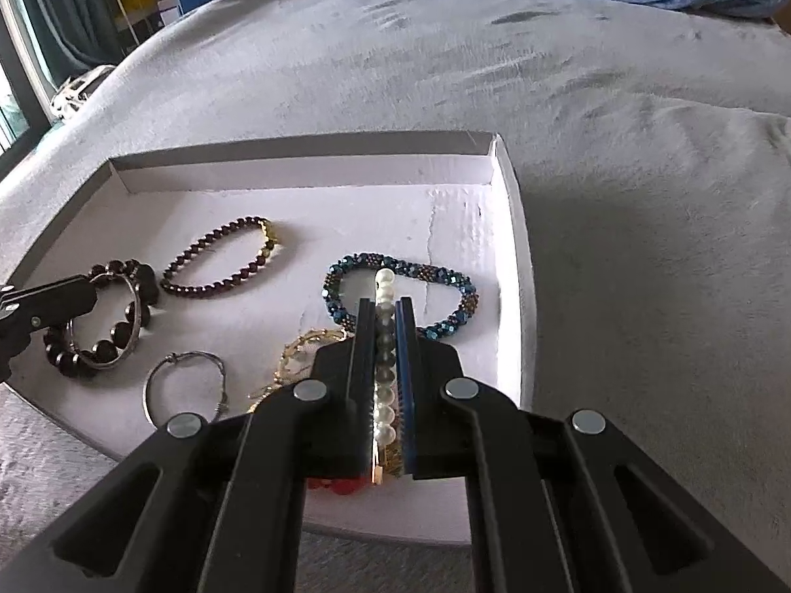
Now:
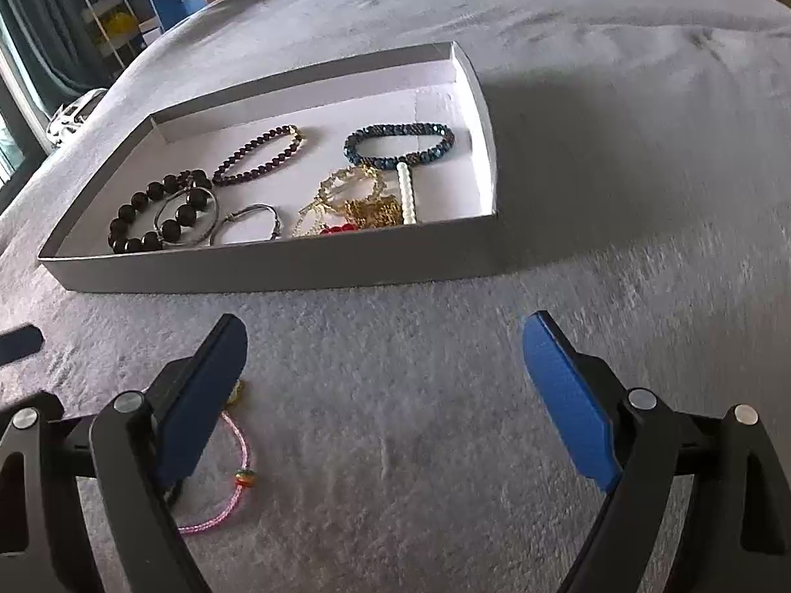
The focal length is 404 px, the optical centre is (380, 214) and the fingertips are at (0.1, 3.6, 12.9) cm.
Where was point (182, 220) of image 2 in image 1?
[119, 340]
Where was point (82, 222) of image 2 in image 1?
[34, 282]
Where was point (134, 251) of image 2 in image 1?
[65, 373]
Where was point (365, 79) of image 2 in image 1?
[370, 163]
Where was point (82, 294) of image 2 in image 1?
[18, 395]
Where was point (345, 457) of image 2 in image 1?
out of view
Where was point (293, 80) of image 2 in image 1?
[277, 150]
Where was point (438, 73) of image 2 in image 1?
[468, 169]
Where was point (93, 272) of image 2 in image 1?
[27, 377]
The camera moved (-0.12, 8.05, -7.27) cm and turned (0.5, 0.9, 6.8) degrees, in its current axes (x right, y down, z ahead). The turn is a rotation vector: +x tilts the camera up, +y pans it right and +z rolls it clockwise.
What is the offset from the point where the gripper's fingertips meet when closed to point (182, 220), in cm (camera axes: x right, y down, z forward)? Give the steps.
In image 1: (119, 340)
Lens distortion: too large to triangulate
Estimated depth ≈ 24.0 cm
Right of the camera ≈ -12.9 cm
Down from the camera ≈ 0.4 cm
From the fingertips = (right, down, depth) − fingertips = (-12.9, 0.4, 24.0) − (0.1, 3.6, 12.9) = (-13.0, -3.2, 11.1) cm
Between the fingers? no
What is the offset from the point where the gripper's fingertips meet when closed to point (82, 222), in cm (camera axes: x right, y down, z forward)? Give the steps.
In image 1: (34, 282)
Lens distortion: too large to triangulate
Estimated depth ≈ 25.1 cm
Right of the camera ≈ -23.2 cm
Down from the camera ≈ 0.6 cm
From the fingertips = (right, down, depth) − fingertips = (-23.2, 0.6, 25.1) − (0.1, 3.6, 12.9) = (-23.3, -3.0, 12.2) cm
Between the fingers? no
